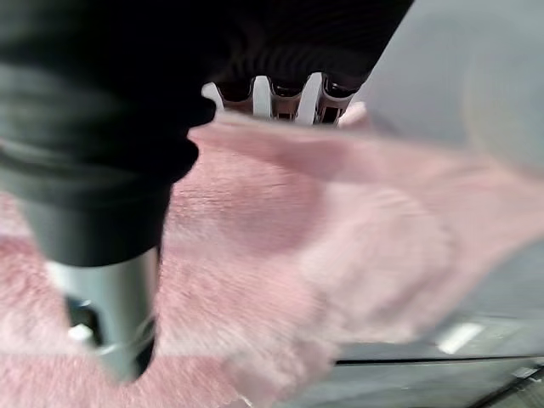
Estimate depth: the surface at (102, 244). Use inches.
2.5 inches.
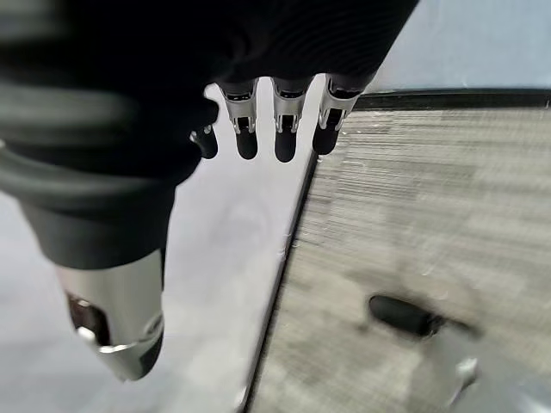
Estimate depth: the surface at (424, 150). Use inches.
25.0 inches.
